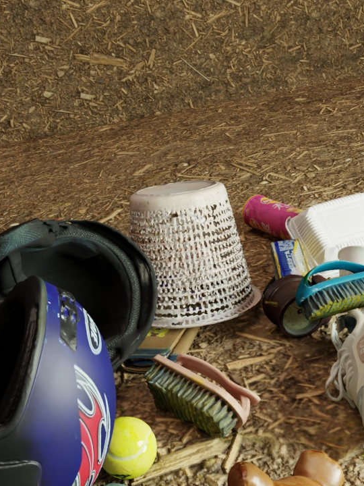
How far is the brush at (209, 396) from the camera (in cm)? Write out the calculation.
Edge pixels: (147, 370), (246, 421)
Physical size parallel to the image plane ~ 13.5 cm
Size in pixels = sqrt((246 - 147)**2 + (421 - 370)**2) = 111 px
Focal length ~ 620 px
Depth = focal length * physical size / size in pixels = 620 * 13.5 / 111 = 75.4 cm
